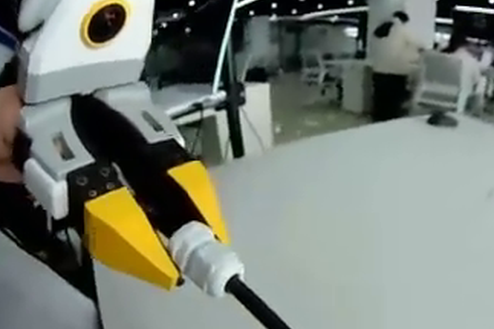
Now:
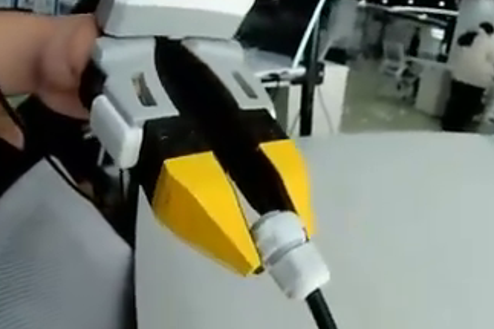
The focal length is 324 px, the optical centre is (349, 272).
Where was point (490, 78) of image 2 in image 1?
[411, 64]
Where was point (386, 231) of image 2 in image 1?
[332, 229]
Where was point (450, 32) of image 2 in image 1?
[363, 28]
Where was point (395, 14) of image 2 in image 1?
[307, 22]
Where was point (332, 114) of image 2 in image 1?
[262, 131]
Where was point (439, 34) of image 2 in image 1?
[353, 32]
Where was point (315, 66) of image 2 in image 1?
[236, 88]
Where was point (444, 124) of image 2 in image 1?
[373, 118]
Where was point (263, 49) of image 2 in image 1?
[186, 83]
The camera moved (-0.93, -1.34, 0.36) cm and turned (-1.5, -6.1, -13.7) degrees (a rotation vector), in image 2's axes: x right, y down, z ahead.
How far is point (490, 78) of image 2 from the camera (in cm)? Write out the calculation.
Same point in image 1: (411, 64)
Lens distortion: too large to triangulate
Estimated depth ≈ 273.8 cm
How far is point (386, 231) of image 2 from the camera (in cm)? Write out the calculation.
Same point in image 1: (332, 229)
Lens distortion: small
With the camera's turn undone = (332, 229) rotated by (1.5, 6.1, 13.7) degrees = (378, 222)
Parallax in y = 222 − 231 = -9 px, too small to triangulate
Estimated depth ≈ 41.4 cm
